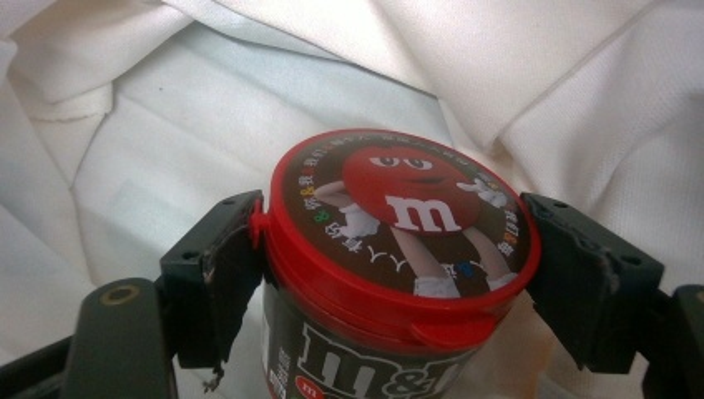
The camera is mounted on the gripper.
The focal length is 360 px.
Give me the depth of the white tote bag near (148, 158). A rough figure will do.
Looks like 16 centimetres.

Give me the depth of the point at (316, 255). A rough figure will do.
Looks like 7 centimetres.

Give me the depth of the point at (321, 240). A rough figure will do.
Looks like 7 centimetres.

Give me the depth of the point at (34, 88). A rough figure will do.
Looks like 15 centimetres.

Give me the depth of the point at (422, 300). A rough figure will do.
Looks like 6 centimetres.

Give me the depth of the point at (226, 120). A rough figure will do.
Looks like 17 centimetres.

